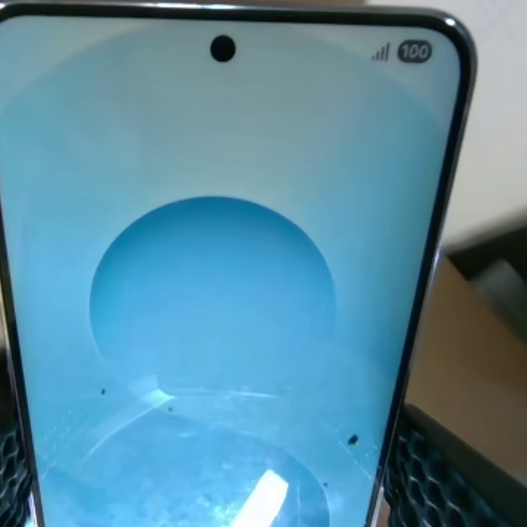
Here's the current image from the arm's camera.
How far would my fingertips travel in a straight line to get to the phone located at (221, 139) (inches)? 2.3 inches
